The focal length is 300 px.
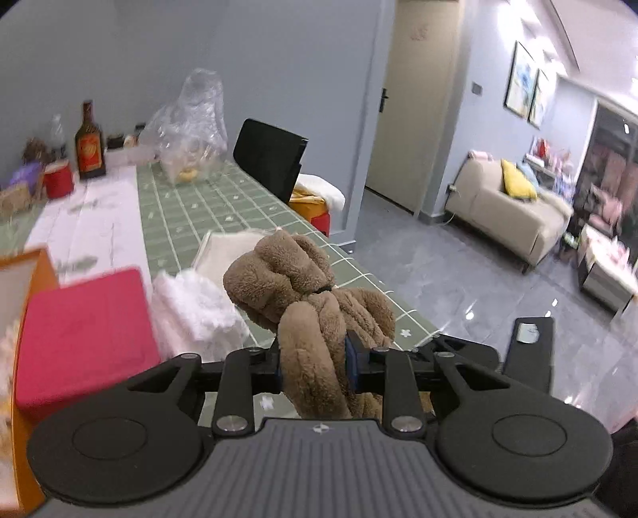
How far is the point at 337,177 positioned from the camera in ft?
4.953

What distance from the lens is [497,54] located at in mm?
1769

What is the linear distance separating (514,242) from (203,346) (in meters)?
2.420

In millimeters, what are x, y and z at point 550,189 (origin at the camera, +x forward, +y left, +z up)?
(2927, -3000, 1013)

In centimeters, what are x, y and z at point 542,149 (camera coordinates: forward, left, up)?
(318.1, -321.8, 170.2)

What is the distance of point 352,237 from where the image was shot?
181.9 centimetres

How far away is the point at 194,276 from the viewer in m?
0.320

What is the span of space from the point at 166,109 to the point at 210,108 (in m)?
0.161

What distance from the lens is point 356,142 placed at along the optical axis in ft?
4.753

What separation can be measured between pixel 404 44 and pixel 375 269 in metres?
2.077

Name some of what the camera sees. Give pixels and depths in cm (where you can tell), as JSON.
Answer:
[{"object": "black chair", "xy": [271, 157], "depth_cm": 75.8}, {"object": "white fluffy cloth", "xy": [191, 307], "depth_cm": 28.7}, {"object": "green checked tablecloth", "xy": [187, 207], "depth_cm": 56.7}, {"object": "red lid", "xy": [87, 339], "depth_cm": 14.7}, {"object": "brown bottle", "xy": [90, 144], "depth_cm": 61.2}, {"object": "orange box", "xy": [24, 318]}]

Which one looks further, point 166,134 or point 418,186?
point 418,186

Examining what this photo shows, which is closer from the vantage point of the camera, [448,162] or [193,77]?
[193,77]

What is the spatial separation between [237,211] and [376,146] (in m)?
2.469

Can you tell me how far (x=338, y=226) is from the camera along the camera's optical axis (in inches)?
67.55

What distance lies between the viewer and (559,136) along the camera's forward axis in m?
3.083

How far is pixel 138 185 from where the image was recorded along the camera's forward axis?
0.650 meters

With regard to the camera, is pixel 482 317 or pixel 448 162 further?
pixel 448 162
